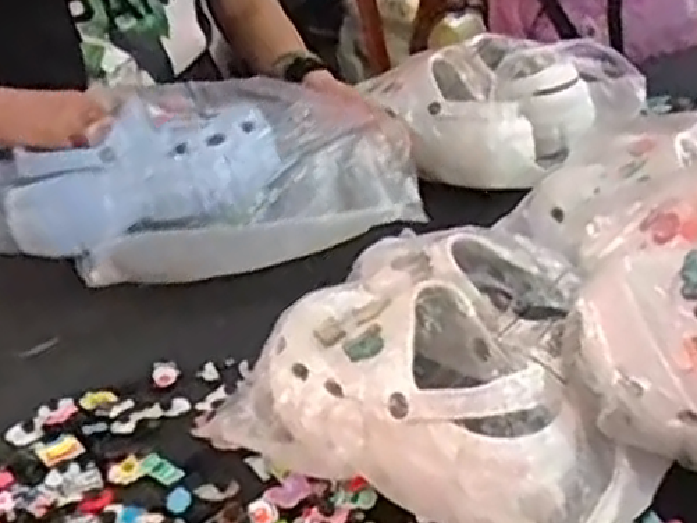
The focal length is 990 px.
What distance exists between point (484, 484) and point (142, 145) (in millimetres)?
472

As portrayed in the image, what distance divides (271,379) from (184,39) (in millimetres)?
534

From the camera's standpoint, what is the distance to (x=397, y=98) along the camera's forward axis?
41.94 inches

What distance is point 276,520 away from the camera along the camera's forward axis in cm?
63.4

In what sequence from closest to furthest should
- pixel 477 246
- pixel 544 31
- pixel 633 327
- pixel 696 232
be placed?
pixel 633 327
pixel 696 232
pixel 477 246
pixel 544 31

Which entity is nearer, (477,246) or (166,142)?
(477,246)

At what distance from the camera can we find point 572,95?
1.100 m

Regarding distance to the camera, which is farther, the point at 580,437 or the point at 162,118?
the point at 162,118

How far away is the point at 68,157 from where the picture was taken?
2.835 ft

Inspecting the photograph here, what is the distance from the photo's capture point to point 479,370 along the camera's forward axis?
0.645 metres

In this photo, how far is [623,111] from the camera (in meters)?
1.108

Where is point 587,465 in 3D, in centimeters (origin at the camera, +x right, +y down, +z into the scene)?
(13.0, 11.1, 53.4)

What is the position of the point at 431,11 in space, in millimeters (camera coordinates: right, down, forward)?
(171, -512, 2000)

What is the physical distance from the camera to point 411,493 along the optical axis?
60.2cm

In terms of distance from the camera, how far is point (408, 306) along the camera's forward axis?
639mm

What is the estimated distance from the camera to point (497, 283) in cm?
64.9

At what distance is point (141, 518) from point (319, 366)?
152 mm

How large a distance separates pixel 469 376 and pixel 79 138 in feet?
1.404

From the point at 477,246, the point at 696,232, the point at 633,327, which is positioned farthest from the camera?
the point at 477,246

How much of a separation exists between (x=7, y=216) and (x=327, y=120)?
1.001 ft

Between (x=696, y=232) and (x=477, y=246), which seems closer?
(x=696, y=232)

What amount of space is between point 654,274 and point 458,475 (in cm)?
16.1

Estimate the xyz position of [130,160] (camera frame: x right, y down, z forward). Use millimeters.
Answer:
(-191, -88, 873)
